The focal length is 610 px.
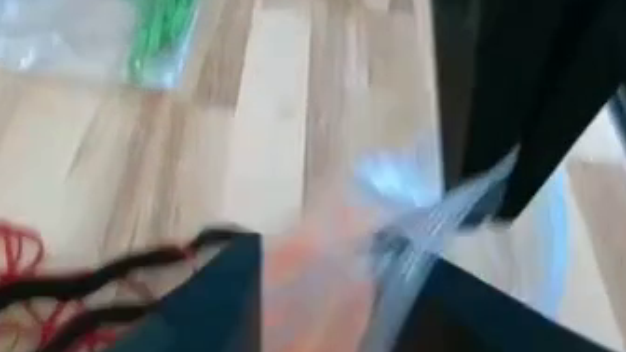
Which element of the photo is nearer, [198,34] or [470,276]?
[470,276]

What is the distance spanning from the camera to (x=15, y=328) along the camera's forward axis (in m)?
0.269

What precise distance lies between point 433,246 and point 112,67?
0.341m

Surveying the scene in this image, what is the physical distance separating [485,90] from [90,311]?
0.240 meters

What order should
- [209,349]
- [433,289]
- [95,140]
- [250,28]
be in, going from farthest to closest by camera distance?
[250,28], [95,140], [433,289], [209,349]

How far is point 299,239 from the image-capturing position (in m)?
0.334

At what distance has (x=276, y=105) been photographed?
0.401 m

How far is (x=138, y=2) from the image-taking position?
438 millimetres

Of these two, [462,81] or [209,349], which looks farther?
[462,81]

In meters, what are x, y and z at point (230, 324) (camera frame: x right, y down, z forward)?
(-0.010, 0.017, 0.069)

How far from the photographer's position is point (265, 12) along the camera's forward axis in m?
0.466

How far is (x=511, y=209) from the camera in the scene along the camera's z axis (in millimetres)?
108

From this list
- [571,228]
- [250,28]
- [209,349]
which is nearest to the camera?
[209,349]

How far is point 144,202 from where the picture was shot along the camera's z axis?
331 millimetres

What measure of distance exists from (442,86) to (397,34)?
0.383 metres

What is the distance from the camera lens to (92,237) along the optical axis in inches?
12.23

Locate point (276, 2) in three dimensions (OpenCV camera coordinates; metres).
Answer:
(-0.030, -0.138, 0.476)

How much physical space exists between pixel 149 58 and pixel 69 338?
7.95 inches

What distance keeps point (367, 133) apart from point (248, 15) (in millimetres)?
140

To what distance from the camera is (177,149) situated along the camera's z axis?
36.0cm

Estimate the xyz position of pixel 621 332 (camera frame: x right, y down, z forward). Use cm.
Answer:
(16.4, 8.3, 33.6)

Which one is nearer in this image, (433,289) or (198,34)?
(433,289)

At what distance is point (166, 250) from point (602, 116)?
0.333m
